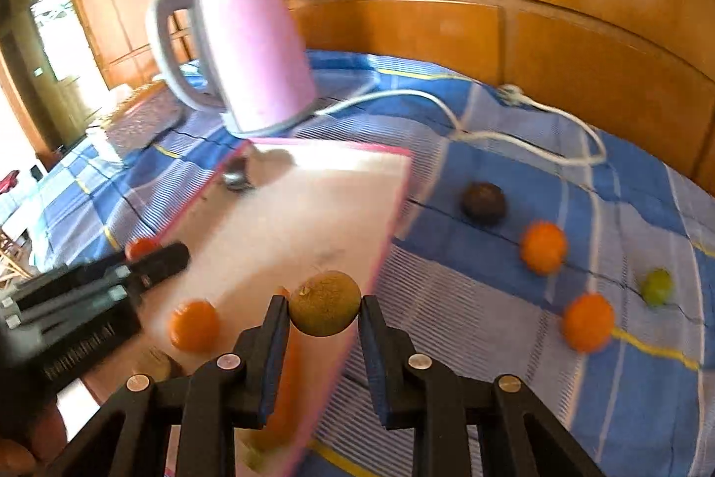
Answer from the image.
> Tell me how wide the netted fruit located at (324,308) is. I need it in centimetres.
2.8 cm
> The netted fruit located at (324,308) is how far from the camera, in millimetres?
106 mm
